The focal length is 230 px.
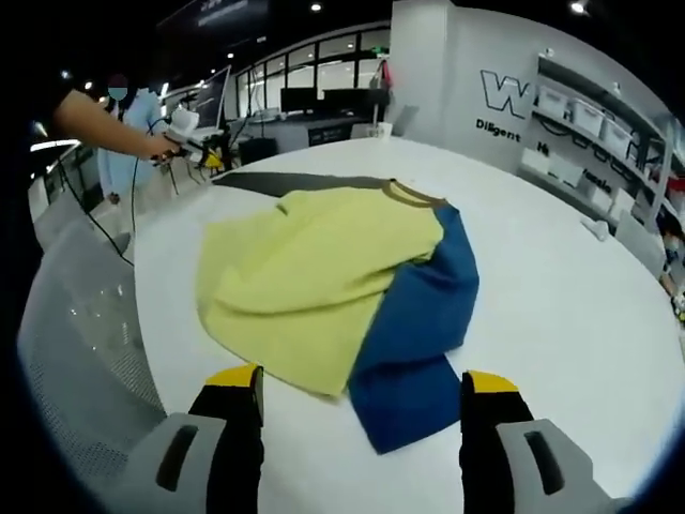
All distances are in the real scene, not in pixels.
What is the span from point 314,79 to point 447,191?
181.54 inches

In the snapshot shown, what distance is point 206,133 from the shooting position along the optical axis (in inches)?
21.34

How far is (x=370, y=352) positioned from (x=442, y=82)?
2681 millimetres

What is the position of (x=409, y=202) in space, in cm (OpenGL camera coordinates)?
(9.9, 11.8, -39.3)

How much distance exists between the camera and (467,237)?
0.312 metres

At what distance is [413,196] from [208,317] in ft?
1.301

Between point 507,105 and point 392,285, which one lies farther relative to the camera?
point 507,105

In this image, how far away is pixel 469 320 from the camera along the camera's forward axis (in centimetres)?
20.1

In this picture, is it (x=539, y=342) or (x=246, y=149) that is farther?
(x=246, y=149)

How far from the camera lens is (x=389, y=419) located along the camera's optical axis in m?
0.138

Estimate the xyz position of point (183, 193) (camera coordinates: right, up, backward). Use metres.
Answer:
(-0.486, 0.211, -0.481)

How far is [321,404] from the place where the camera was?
5.84 inches

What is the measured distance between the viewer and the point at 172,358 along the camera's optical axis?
157mm

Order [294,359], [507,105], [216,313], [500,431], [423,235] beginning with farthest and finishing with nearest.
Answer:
[507,105]
[423,235]
[216,313]
[294,359]
[500,431]

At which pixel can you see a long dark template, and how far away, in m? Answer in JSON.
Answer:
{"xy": [278, 182], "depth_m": 0.475}

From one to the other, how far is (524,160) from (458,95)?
1.137 m

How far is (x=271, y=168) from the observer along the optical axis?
570 millimetres

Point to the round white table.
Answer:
(557, 300)

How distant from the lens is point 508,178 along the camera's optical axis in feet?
2.252
